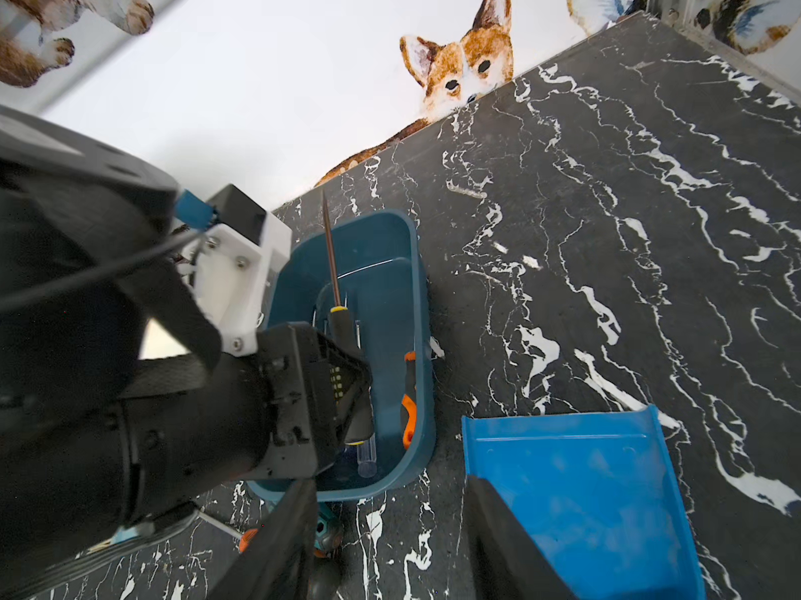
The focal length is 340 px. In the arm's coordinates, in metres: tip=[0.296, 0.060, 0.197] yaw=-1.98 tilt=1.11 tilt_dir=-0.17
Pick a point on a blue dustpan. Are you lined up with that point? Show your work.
Blue dustpan: at (580, 493)
Going straight down, the gripper lands at: (506, 527)
Gap right in the picture ≈ 0.051 m
Gap up in the picture ≈ 0.018 m
Picture right, in the arm's axes = (cos(yaw), sin(yaw)) = (cos(-1.98), sin(-1.98)) = (-0.398, -0.917)
Picture up, in the arm's axes = (-sin(yaw), cos(yaw)) = (0.917, -0.398)
Move = gap right · picture right + gap up · picture up = 0.051 · (-0.398, -0.917) + 0.018 · (0.917, -0.398) = (-0.004, -0.054) m
Goal = tip + move = (0.296, 0.060) + (-0.004, -0.054) = (0.292, 0.006) m
Length of the move = √((-0.004)² + (-0.054)²) = 0.054 m
Lined up (within 0.02 m)? 0.054 ≥ 0.02, so no
